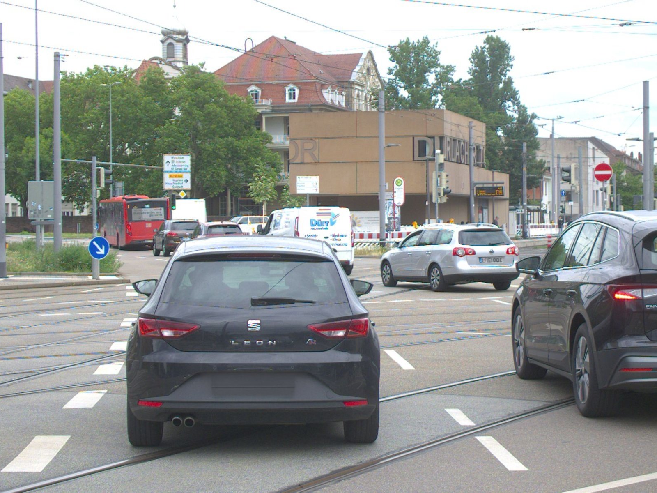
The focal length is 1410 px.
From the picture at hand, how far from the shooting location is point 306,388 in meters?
8.62

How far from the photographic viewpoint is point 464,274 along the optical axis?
30294 mm

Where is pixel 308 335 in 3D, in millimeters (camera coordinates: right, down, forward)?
(-124, 551, 8747)

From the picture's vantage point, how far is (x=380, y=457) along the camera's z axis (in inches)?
362

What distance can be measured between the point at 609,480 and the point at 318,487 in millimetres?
1714

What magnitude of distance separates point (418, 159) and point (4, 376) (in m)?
65.7

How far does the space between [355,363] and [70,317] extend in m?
14.5

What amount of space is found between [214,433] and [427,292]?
21230mm

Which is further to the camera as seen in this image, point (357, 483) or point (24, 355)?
point (24, 355)

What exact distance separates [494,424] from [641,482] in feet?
8.79

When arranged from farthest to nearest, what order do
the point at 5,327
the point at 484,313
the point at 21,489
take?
1. the point at 484,313
2. the point at 5,327
3. the point at 21,489

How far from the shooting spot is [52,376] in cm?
1413

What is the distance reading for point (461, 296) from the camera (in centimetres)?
2858

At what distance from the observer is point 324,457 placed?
908 centimetres

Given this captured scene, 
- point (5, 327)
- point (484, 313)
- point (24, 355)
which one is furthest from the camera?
point (484, 313)

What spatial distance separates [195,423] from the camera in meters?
8.90

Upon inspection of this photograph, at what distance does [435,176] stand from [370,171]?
12.4 feet

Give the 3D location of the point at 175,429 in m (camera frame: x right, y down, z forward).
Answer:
(-0.98, 1.16, 9.04)

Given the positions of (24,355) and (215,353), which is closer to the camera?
(215,353)

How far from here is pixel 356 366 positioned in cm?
876

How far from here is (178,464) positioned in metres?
8.99

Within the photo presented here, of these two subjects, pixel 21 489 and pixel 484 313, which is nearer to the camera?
pixel 21 489

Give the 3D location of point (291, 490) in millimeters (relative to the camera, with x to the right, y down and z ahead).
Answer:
(-216, 1415, 8212)
